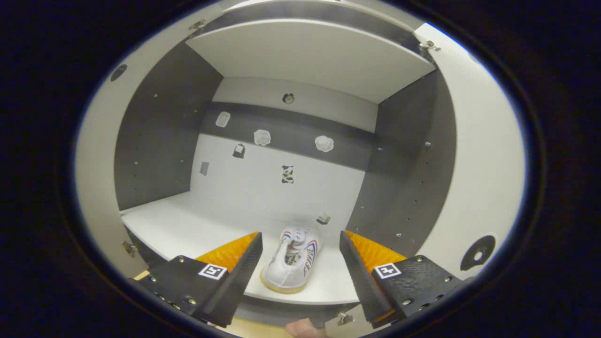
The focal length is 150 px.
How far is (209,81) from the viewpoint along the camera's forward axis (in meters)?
0.30

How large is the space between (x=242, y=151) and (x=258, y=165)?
0.211 feet

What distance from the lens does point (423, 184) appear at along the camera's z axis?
15.8 cm

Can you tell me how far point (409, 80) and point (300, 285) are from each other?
1.544 ft

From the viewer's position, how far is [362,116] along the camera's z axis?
0.38 m

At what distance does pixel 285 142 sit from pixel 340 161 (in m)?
0.16

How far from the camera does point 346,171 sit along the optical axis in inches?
15.36

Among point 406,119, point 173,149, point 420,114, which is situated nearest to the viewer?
point 420,114

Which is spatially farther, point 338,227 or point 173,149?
point 338,227

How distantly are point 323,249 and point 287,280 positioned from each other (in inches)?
7.07

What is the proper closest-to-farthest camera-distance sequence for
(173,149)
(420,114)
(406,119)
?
(420,114) → (406,119) → (173,149)

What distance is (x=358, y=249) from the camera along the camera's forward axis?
4.06 inches

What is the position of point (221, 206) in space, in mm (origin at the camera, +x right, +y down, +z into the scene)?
(-241, 117, 397)

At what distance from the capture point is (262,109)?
376 millimetres

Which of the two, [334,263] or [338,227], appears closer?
[334,263]

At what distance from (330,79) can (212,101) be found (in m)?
0.36

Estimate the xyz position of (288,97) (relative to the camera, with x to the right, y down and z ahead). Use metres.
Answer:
(-0.037, -0.238, 0.375)

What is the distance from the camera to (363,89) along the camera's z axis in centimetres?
33.2

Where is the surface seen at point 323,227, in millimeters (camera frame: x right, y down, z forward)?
(64, 178, 402)

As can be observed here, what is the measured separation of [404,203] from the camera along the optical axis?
19.2 centimetres

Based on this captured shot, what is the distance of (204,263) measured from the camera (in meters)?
0.07

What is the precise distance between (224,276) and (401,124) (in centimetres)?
35.8
